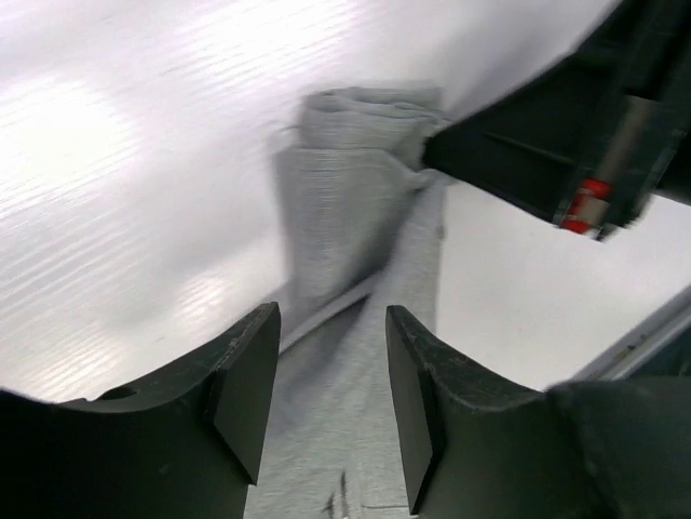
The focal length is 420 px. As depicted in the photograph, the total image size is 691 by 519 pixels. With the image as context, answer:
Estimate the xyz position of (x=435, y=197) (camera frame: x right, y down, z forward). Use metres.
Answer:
(0.046, -0.036, 0.223)

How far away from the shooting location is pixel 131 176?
6.97 inches

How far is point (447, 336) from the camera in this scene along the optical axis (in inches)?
10.94

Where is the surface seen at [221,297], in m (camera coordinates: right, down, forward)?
(-0.063, 0.016, 0.209)

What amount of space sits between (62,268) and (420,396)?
166mm

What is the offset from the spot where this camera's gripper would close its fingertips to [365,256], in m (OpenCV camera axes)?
(0.015, -0.021, 0.078)

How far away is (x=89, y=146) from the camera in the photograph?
168mm

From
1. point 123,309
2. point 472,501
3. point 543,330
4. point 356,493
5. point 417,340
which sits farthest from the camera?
point 543,330

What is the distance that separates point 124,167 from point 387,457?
22.2cm

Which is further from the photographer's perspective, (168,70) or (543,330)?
(543,330)

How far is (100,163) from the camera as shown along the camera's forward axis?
0.17 m

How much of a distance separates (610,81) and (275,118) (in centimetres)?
13.4

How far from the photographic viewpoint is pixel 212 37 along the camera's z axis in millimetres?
175

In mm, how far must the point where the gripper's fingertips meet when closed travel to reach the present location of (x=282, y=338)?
87

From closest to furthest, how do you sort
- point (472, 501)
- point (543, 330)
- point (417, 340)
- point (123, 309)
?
point (472, 501) < point (417, 340) < point (123, 309) < point (543, 330)

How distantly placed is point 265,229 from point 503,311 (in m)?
0.18

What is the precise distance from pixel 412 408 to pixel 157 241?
5.67 inches

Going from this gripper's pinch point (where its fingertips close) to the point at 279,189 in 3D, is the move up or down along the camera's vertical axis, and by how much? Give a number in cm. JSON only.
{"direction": "up", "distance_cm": 5.3}

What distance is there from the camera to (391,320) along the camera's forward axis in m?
0.13

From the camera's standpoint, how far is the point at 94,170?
0.17 meters

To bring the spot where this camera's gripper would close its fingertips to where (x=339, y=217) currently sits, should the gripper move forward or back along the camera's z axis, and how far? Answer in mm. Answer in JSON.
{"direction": "forward", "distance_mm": 65}

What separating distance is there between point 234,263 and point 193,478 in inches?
5.69

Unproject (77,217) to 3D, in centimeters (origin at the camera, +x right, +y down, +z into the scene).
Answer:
(-11.2, -2.0, 17.3)

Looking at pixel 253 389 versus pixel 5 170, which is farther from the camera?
pixel 5 170

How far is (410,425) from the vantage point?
9.9 centimetres

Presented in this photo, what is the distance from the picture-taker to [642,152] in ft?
0.44

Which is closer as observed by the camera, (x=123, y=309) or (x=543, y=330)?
(x=123, y=309)
